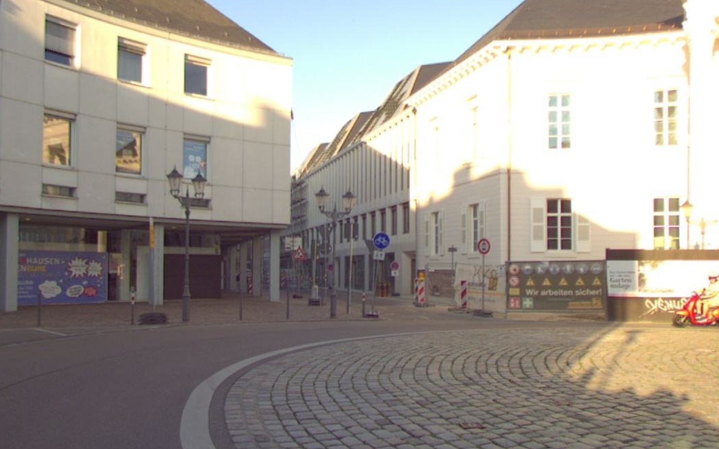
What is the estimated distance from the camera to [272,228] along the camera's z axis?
32422 millimetres

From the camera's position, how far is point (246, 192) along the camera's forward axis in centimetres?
3168

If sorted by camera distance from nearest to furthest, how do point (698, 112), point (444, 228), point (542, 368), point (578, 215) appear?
1. point (542, 368)
2. point (698, 112)
3. point (578, 215)
4. point (444, 228)

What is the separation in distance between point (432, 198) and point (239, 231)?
15.7 meters

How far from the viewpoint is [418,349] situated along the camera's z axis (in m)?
12.1

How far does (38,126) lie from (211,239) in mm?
11403

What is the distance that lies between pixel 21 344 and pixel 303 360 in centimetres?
691

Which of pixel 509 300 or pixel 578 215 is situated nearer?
pixel 509 300

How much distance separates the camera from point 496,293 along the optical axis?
26147 mm

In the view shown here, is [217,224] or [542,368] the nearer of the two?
[542,368]

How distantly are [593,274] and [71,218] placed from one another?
1962 centimetres

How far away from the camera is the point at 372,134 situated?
57506mm

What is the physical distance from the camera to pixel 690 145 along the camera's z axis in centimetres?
3462

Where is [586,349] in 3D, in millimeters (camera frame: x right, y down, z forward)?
(3816, 2070, 11831)

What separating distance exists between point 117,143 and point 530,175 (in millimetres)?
20321

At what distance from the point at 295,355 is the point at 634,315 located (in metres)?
17.1

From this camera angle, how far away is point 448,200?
41.6m

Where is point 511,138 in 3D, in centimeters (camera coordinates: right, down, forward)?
(773, -427, 3595)

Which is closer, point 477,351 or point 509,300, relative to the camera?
point 477,351

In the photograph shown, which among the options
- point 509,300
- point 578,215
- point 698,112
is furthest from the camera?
point 578,215

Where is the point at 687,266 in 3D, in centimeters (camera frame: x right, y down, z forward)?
(1136, 143, 2469)

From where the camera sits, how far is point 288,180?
32992mm

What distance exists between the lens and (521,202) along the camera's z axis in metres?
35.7
